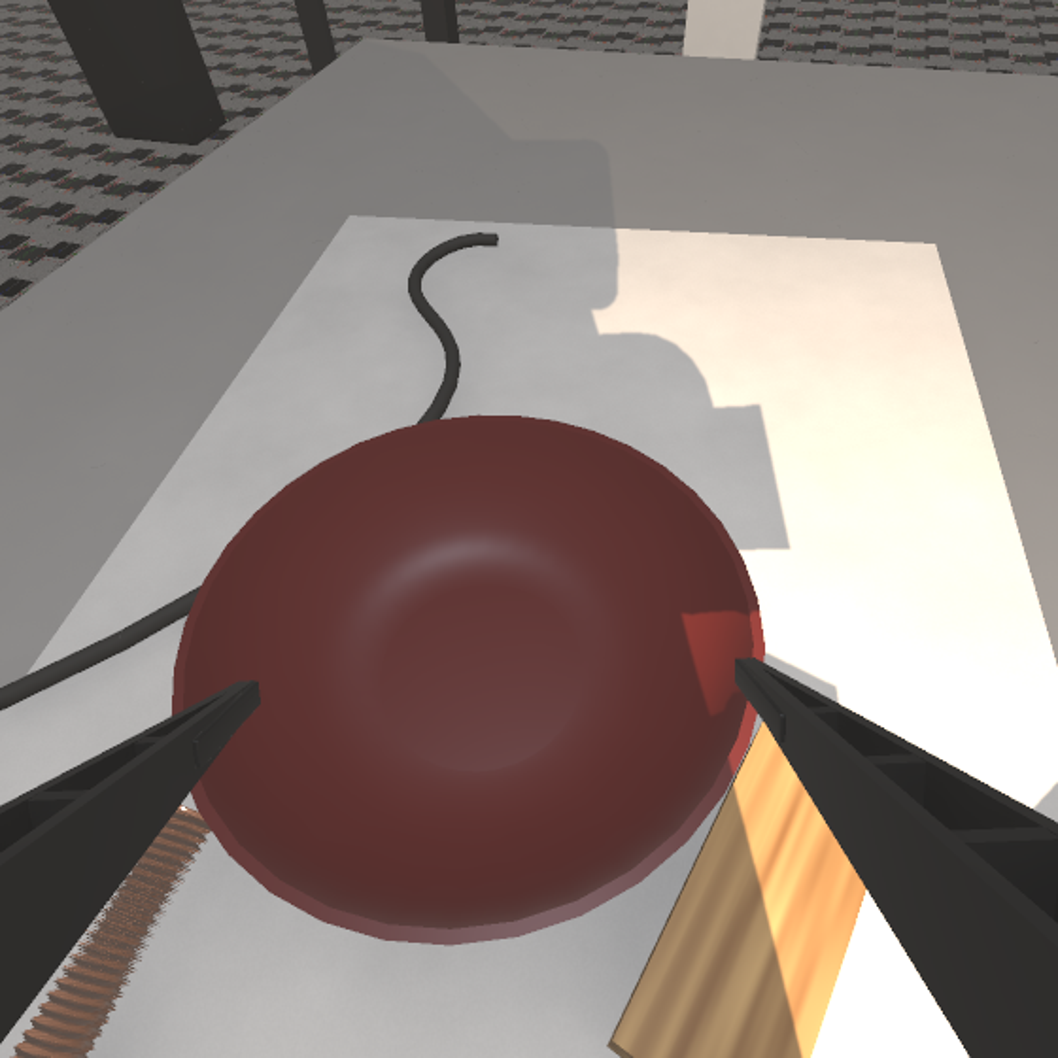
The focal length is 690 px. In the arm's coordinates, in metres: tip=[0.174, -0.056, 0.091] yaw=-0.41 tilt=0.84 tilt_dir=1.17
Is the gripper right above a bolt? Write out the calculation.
Bolt: pixel (112, 945)
Where the gripper would land if lowered vertically: (521, 800)
Gap right in the image ≈ -0.096 m
Gap up in the image ≈ -0.034 m
Image right, in the arm's axes = (cos(yaw), sin(yaw)) = (cos(-0.41), sin(-0.41)) = (0.917, -0.399)
Image up, in the arm's axes = (-sin(yaw), cos(yaw)) = (0.399, 0.917)
Move = gap right · image right + gap up · image up = -0.096 · (0.917, -0.399) + (-0.034) · (0.399, 0.917) = (-0.102, 0.007) m
New position = tip + move = (0.174, -0.056) + (-0.102, 0.007) = (0.072, -0.049) m
Distance to move = √((-0.102)² + 0.007²) = 0.102 m
Lined up (within 0.02 m)? 0.102 ≥ 0.02, so no
